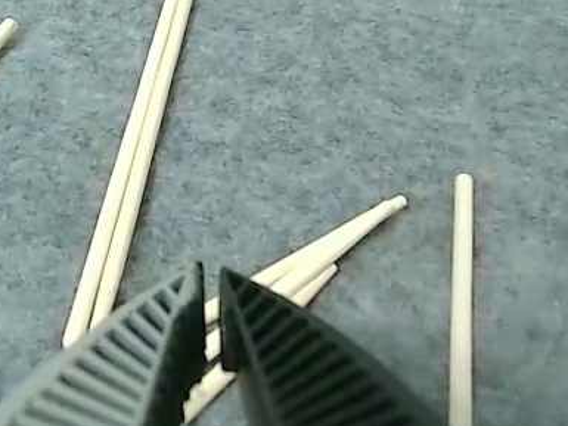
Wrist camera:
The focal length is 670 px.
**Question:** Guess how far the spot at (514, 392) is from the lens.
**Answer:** 0.19 meters

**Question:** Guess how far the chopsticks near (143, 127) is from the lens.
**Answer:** 0.23 meters

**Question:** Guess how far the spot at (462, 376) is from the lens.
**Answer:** 0.20 meters

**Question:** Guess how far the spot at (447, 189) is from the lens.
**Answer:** 0.23 meters

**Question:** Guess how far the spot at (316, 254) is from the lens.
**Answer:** 0.21 meters

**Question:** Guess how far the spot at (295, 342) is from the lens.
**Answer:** 0.11 meters

